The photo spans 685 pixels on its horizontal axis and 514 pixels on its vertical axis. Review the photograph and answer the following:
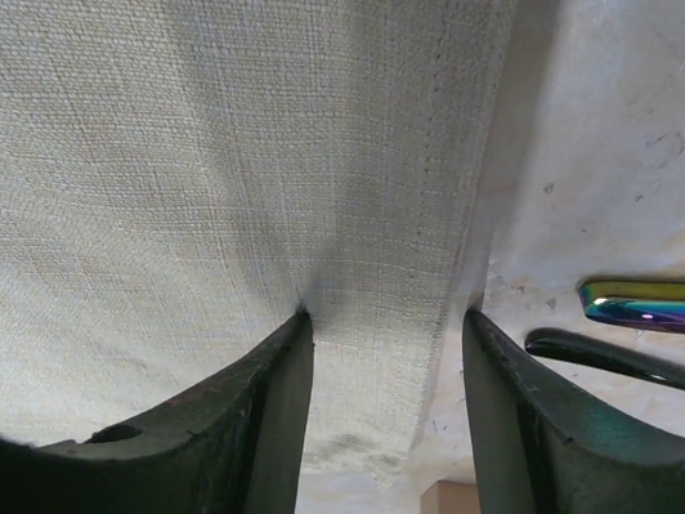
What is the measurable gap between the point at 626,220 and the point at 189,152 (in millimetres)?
90

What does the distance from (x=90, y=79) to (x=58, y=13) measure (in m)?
0.011

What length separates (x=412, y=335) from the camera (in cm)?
15.1

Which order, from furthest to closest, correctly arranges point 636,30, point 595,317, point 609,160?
point 595,317
point 609,160
point 636,30

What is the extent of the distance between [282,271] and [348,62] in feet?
0.191

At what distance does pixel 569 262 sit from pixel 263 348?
7.1cm

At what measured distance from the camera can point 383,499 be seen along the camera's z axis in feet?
0.868

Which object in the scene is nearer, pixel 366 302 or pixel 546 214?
pixel 546 214

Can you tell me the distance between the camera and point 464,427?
0.199 m

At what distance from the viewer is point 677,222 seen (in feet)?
0.365

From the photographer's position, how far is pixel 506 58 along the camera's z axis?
86 millimetres

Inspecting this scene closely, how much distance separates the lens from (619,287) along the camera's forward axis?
12.7cm

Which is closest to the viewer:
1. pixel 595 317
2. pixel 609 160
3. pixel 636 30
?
pixel 636 30

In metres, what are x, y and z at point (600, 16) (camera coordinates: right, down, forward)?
(0.039, -0.037, 0.079)

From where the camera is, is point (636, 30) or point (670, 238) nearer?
point (636, 30)

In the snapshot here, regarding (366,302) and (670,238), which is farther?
(366,302)

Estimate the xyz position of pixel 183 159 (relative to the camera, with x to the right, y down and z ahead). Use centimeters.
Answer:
(-3.0, -1.9, 11.0)

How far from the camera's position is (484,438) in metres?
0.111

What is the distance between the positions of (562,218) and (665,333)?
2.33 inches

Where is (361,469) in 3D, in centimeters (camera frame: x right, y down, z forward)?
(0.8, 8.7, 22.9)

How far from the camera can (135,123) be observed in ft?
0.341

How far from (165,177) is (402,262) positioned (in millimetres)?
53

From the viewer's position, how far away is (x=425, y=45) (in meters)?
0.086
